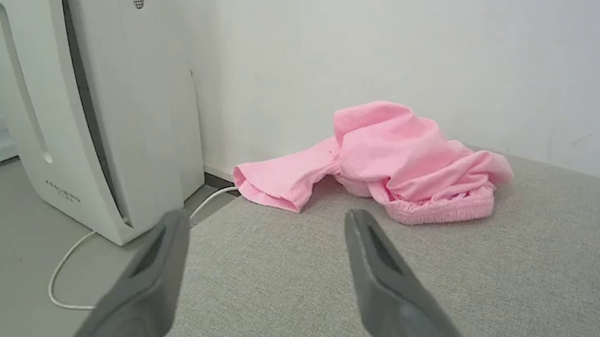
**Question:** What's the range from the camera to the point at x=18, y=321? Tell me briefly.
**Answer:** The depth is 74.2 centimeters.

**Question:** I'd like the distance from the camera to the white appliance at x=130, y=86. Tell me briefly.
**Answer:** 78.9 centimeters.

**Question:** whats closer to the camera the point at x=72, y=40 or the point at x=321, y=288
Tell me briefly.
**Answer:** Should be the point at x=321, y=288.

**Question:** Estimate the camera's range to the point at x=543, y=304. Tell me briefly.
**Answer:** Looks like 29.1 centimeters.

